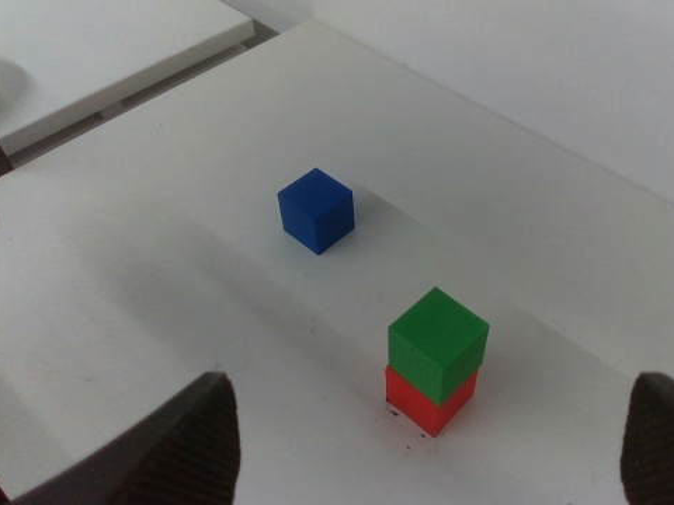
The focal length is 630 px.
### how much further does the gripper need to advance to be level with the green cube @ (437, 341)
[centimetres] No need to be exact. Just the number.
27

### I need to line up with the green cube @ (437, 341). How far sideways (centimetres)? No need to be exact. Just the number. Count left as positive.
-2

